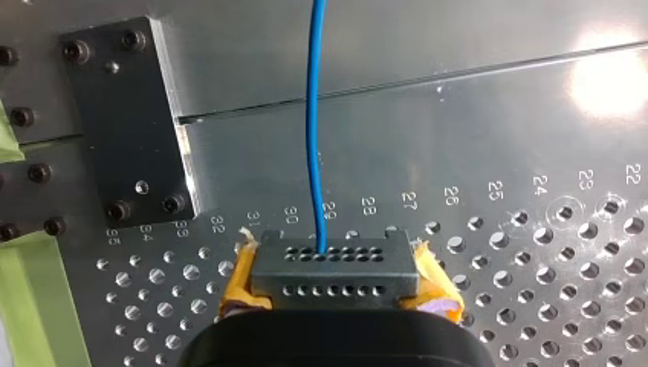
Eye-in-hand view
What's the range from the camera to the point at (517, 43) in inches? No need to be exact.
8 inches or so.
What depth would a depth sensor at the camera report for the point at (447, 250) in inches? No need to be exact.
9 inches.
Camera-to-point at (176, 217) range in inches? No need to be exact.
Depth: 9 inches.
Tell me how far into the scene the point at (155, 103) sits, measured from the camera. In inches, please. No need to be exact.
I'd say 9 inches.
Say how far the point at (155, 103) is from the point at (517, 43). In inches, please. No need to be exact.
Estimated: 7 inches.
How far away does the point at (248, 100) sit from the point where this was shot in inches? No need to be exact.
That's 9 inches.
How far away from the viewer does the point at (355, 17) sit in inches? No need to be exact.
8 inches.
